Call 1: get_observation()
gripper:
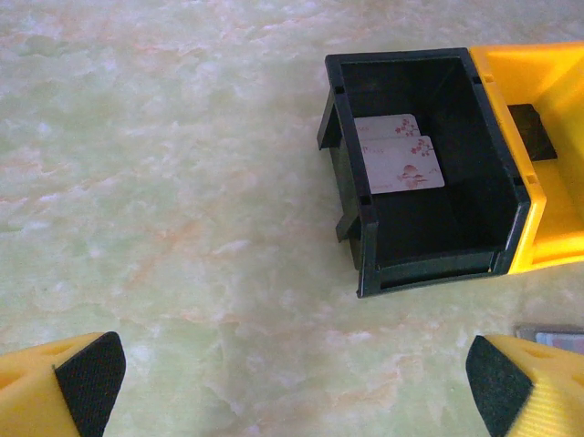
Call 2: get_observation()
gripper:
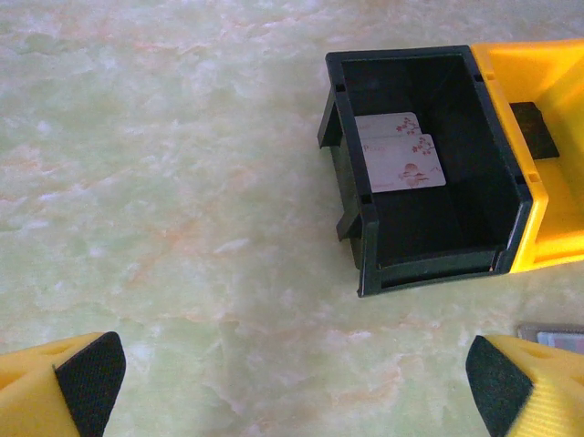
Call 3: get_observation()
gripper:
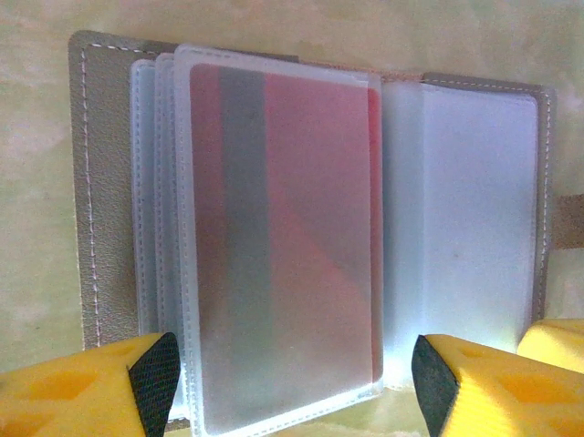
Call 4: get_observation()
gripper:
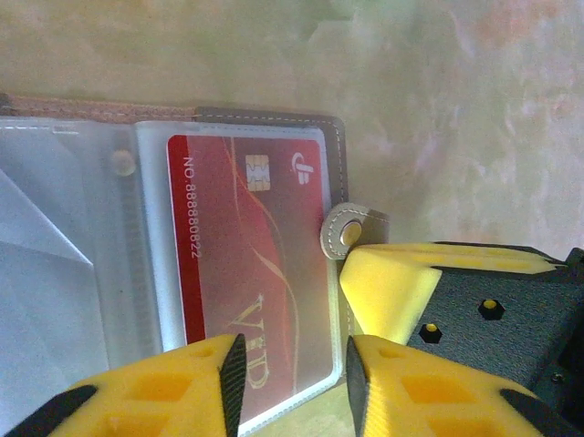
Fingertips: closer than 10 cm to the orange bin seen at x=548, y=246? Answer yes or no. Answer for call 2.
No
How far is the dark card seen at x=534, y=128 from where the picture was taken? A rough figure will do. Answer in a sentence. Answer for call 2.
Looking through the camera, the dark card seen at x=534, y=128 is about 35 cm away.
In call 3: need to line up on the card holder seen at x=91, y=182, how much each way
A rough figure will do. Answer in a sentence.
The end effector points straight at the card holder seen at x=91, y=182 after shifting 5 cm left and 4 cm up.
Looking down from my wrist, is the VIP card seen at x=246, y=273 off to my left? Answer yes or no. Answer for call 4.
Yes
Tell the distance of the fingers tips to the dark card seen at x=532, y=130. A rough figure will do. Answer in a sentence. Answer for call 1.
The separation between the fingertips and the dark card seen at x=532, y=130 measures 37 cm.
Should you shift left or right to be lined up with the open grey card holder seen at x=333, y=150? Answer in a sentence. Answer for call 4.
With respect to the fingers, the open grey card holder seen at x=333, y=150 is located on the right.
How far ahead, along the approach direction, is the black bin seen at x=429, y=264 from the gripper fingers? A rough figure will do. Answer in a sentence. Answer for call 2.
For the fingertips to be even with the black bin seen at x=429, y=264, the arm must advance 14 cm.
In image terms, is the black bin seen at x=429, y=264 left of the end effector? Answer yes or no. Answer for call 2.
No
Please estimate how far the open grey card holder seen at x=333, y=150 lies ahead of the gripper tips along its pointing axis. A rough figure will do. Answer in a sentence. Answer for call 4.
Measured along the approach axis, the fingertips are short of the open grey card holder seen at x=333, y=150 by 7 cm.
